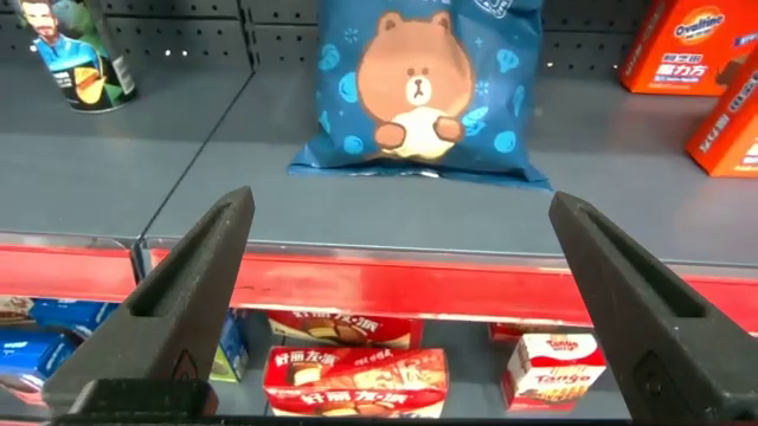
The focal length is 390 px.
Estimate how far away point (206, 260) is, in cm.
8.8
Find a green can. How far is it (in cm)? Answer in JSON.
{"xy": [75, 46], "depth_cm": 35.7}
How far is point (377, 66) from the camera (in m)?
0.269
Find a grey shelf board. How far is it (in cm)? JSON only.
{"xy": [609, 134], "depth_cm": 37.6}
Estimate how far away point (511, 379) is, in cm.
55.8
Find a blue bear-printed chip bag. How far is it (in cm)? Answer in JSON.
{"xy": [428, 60], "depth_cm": 26.8}
